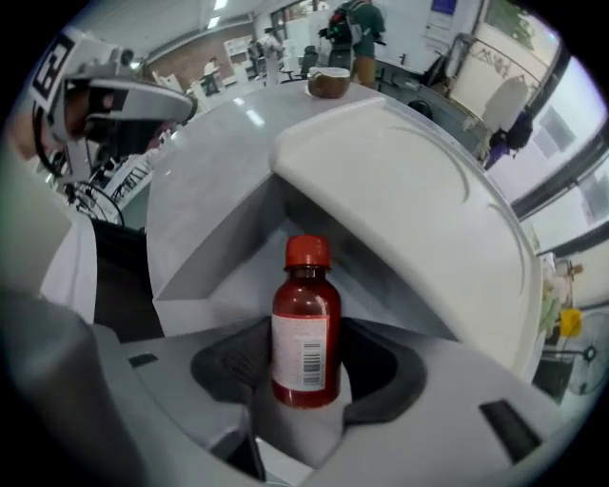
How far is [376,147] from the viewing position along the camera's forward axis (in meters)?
0.08

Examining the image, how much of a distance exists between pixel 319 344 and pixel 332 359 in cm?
1.3

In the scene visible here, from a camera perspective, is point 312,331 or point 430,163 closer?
point 312,331

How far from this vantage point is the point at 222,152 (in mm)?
192

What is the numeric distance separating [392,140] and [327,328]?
0.476 ft

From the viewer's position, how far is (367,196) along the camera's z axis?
75 mm

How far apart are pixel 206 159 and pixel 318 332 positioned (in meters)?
0.28

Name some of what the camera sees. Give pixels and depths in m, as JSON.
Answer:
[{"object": "small bottle", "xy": [306, 329], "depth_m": 0.067}, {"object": "white box", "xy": [410, 189], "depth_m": 0.074}]

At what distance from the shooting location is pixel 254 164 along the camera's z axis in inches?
7.03

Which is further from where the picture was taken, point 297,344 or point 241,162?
point 241,162

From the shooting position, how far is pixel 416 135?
10.4 centimetres

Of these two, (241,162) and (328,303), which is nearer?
(328,303)

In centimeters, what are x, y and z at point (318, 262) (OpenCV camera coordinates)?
(0.6, 0.7, 7.3)

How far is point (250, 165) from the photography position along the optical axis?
17.8 cm

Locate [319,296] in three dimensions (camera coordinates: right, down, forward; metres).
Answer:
(0.007, 0.024, 0.071)

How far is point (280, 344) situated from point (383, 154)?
0.13 m

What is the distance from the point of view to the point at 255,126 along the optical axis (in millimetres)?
212

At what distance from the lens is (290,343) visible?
0.07 meters
